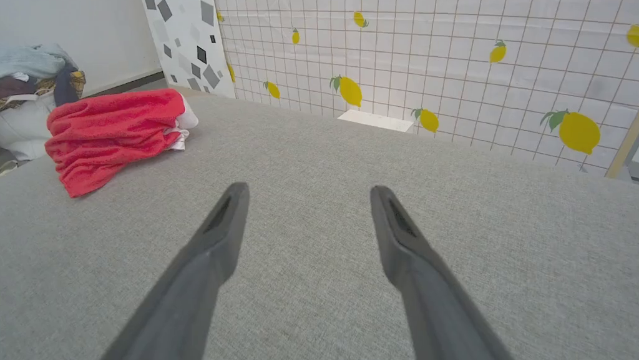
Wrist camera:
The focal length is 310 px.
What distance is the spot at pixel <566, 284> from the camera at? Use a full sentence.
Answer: The distance between the lens and the spot at pixel <566, 284> is 8.4 inches.
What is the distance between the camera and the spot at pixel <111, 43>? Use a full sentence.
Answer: Relative to the camera, the spot at pixel <111, 43> sits at a depth of 64.7 inches.
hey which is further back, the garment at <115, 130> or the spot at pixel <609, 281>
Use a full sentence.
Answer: When the garment at <115, 130> and the spot at pixel <609, 281> are compared by camera distance, the farther is the garment at <115, 130>.
